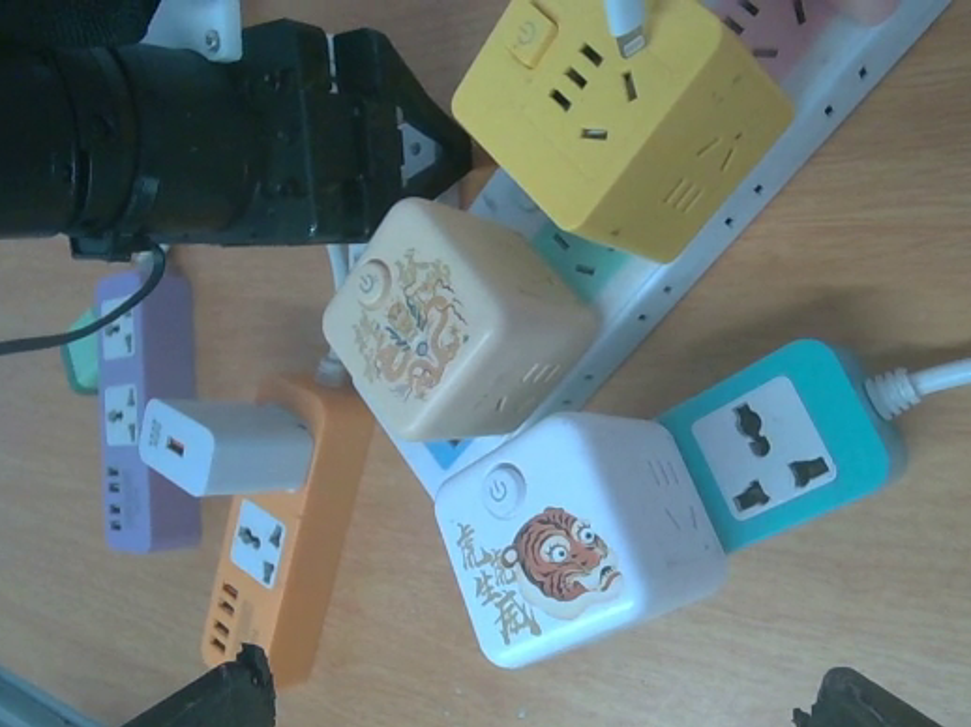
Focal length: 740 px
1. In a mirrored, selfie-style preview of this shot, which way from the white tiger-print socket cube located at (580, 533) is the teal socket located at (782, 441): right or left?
left
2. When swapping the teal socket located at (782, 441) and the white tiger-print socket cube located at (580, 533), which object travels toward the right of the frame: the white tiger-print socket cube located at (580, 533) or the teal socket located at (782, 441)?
the white tiger-print socket cube
